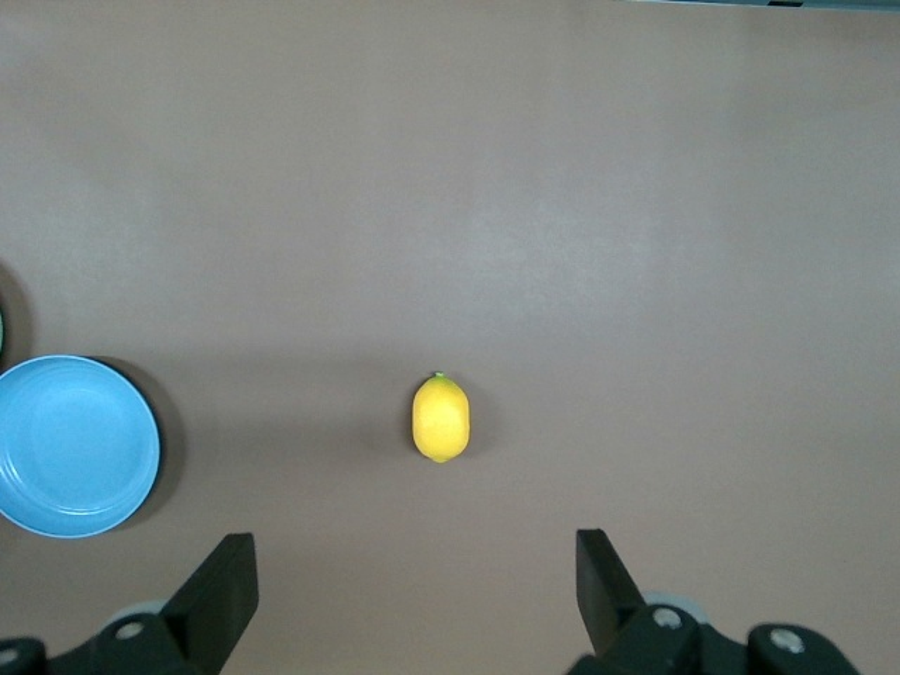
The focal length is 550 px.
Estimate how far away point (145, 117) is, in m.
0.58
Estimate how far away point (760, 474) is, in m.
0.61
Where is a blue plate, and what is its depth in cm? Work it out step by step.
Pixel: (79, 435)
Opposite edges: (80, 357), (80, 536)
Size in the image = 536 - 357 = 179 px
Real size ≈ 19.6 cm
Depth = focal length × real size / size in the image = 550 × 19.6 / 179 = 60.2 cm
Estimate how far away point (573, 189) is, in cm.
58.5
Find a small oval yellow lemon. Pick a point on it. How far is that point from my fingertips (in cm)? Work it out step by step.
Where the fingertips would meet: pixel (417, 537), depth ≈ 16.4 cm
Small oval yellow lemon: pixel (439, 404), depth ≈ 54.9 cm
Forward = object depth - fingertip depth = 54.9 - 16.4 = 38.5 cm
Right of the fingertips ≈ -0.3 cm
Down from the fingertips ≈ 0.5 cm
Straight-line distance = √(forward² + right² + down²) = √(38.5² + (-0.3)² + 0.5²) = 38.5 cm
